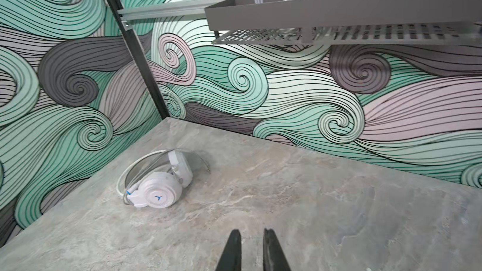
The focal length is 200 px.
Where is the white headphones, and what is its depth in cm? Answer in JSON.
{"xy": [151, 186], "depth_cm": 46.9}
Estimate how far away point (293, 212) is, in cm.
46.0
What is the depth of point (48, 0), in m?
0.550
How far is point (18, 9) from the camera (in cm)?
50.7
